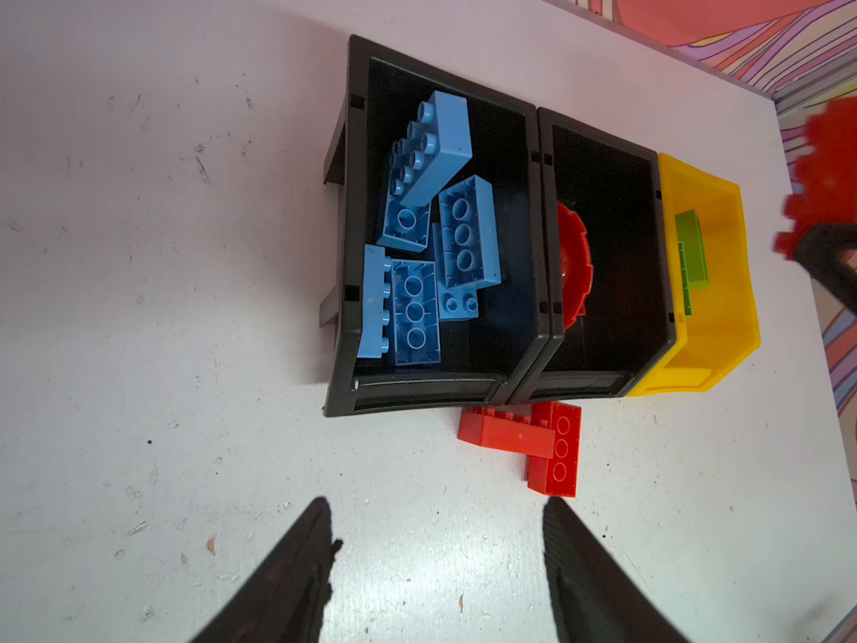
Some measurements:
Which way is the red arch at [574, 267] from the fingertips, left or right, and how far? (in centimeters) -> right by 9.9 cm
How much up or down, in gripper terms, separates the jaws' aim from the red arch at [574, 267]? (in centimeters) -> up by 0.1 cm
Please estimate how far the red arch at [574, 267] lies ahead of the gripper tips along its pointing axis. (in centimeters) -> 18.1 cm
